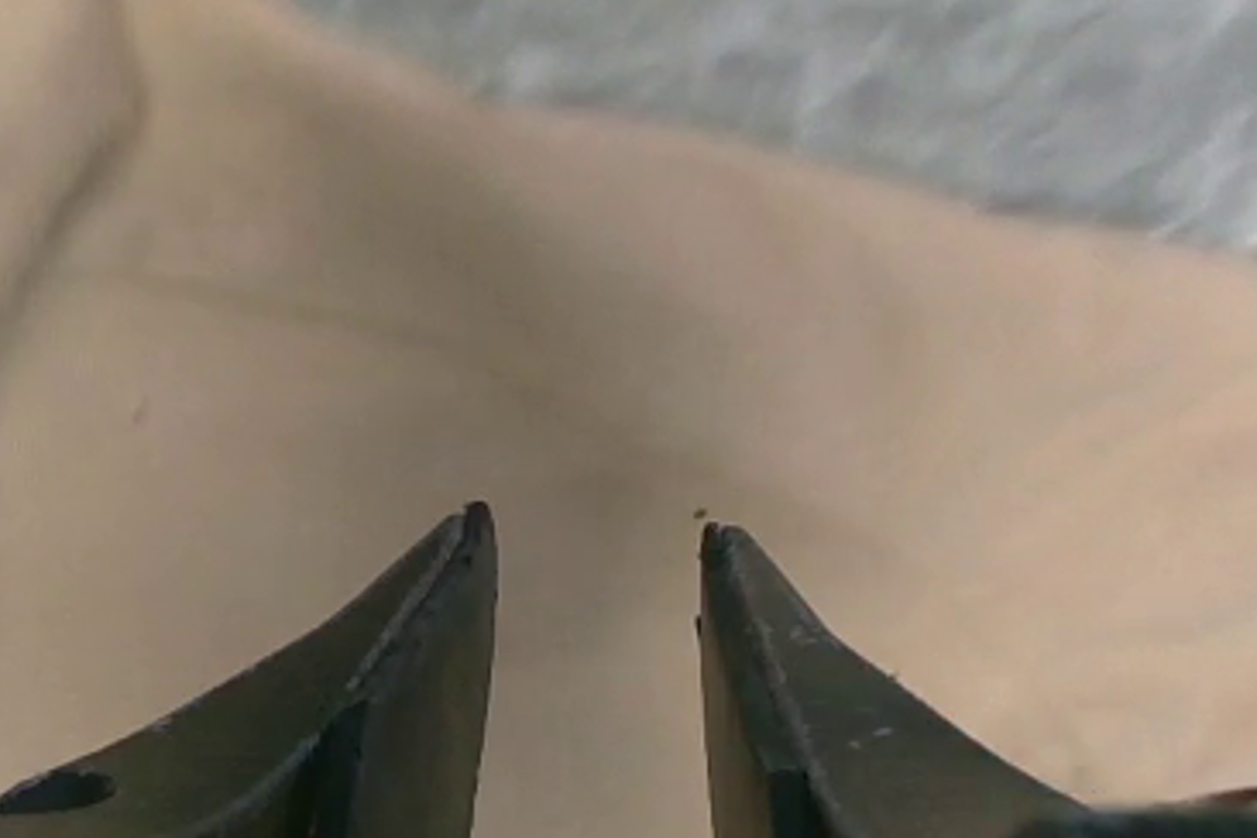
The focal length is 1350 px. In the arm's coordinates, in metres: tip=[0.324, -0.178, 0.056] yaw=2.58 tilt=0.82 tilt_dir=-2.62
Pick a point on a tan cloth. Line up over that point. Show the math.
Tan cloth: at (39, 310)
Spot straight below the gripper: (446, 453)
Offset right in the image ≈ -0.053 m
Offset up in the image ≈ 0.024 m
Image right, in the arm's axes = (cos(yaw), sin(yaw)) = (cos(2.58), sin(2.58)) = (-0.846, 0.533)
Image up, in the arm's axes = (-sin(yaw), cos(yaw)) = (-0.533, -0.846)
Move = offset right × image right + offset up × image up = -0.053 × (-0.846, 0.533) + 0.024 × (-0.533, -0.846) = (0.032, -0.049) m
New position = tip + move = (0.324, -0.178) + (0.032, -0.049) = (0.356, -0.227) m
Distance to move = √(0.032² + (-0.049)²) = 0.059 m
Lined up to begin with (within 0.02 m)? 0.059 ≥ 0.02, so no
